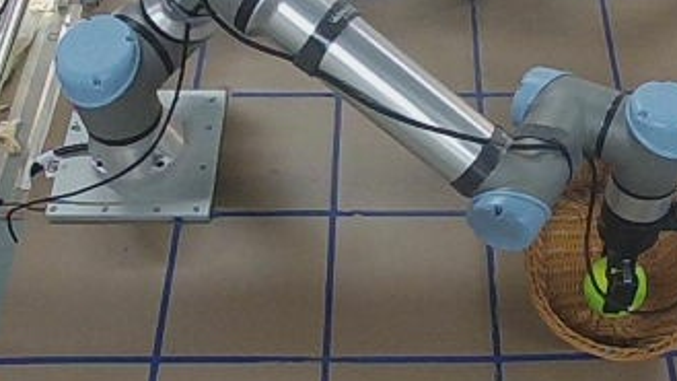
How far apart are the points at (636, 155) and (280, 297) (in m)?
0.560
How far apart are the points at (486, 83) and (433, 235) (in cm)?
32.1
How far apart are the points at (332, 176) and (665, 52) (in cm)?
63.6
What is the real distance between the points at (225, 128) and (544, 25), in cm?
60.3
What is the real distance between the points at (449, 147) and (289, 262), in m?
0.469
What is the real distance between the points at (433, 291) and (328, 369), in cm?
19.2
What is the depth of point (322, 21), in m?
0.721
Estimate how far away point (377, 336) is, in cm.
108.5
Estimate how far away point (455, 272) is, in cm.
113.0
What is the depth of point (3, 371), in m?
1.056
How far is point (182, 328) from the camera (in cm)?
108.9
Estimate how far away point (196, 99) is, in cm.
128.0
